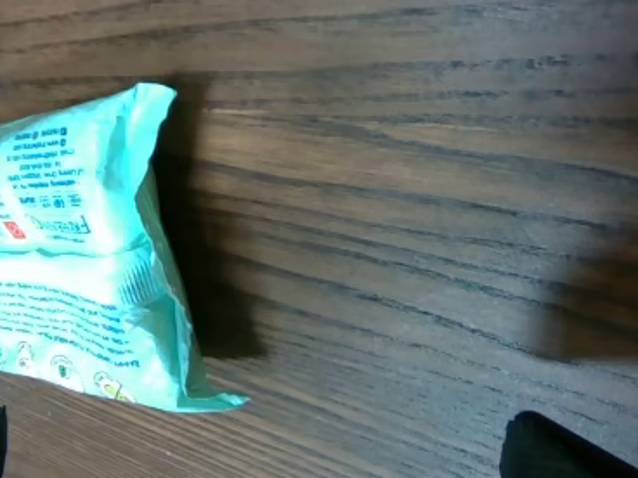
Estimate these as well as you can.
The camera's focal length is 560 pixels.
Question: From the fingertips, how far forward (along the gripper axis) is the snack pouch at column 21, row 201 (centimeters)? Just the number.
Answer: 4.5

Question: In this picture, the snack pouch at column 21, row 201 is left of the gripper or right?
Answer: left

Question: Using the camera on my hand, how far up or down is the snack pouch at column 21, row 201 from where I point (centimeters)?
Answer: up by 2.5

